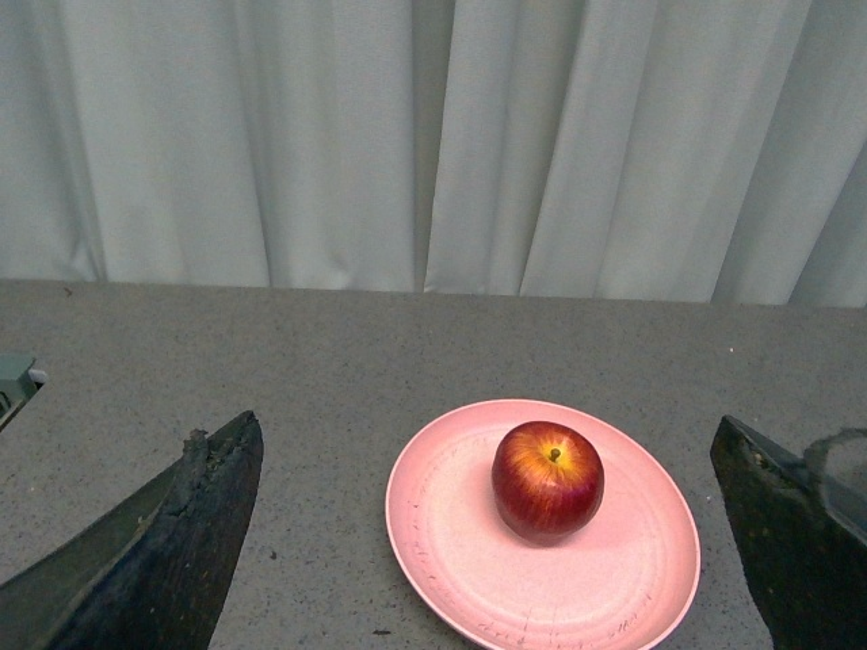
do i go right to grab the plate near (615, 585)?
Yes

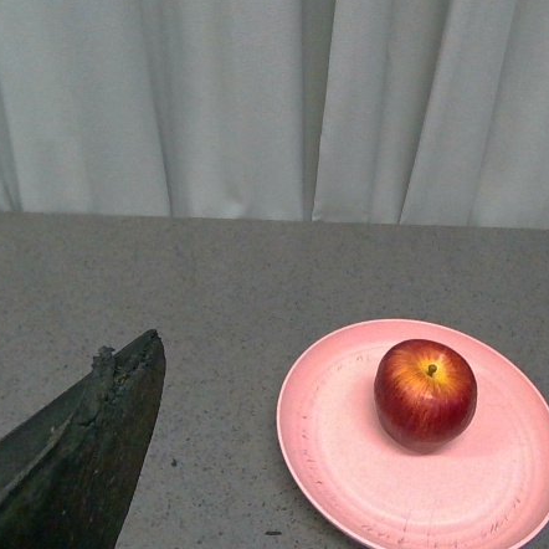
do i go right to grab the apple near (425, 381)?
Yes

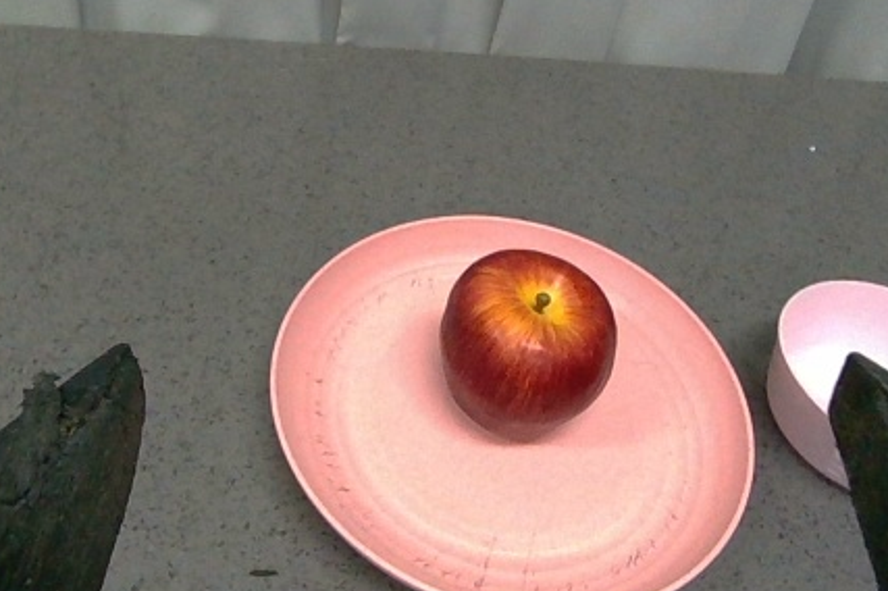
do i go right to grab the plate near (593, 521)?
Yes

